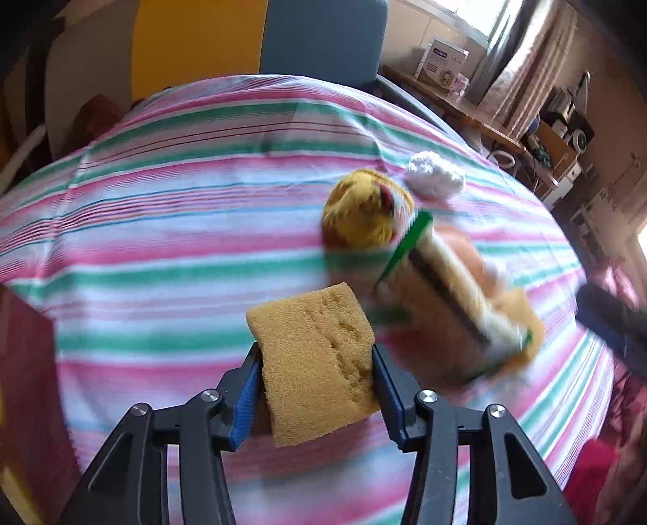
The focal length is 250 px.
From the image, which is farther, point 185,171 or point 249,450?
point 185,171

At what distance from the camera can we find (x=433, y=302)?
0.399 feet

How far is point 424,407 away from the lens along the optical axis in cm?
6.9

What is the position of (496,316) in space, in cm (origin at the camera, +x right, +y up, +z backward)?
(10.2, -2.0, -11.5)

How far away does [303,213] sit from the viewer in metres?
0.187

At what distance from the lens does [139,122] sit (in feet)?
0.574

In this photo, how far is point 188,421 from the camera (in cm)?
6.0

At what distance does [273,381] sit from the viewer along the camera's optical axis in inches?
3.71

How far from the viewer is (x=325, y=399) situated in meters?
0.094

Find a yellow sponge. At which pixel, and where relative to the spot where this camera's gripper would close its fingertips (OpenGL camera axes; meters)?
(318,359), offset (0.000, 0.002, 0.029)

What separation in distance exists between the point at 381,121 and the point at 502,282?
23.4 cm

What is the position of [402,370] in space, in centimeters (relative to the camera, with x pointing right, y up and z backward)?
(3.4, -3.6, -9.1)

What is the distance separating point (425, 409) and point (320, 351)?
0.166 feet

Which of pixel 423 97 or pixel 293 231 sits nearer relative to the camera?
pixel 293 231

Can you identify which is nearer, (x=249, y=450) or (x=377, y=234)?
(x=249, y=450)

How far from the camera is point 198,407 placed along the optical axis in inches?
2.63

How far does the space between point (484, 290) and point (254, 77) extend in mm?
329

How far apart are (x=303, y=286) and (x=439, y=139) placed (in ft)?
1.086

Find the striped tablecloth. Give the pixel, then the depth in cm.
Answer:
(170,225), 15.5 cm
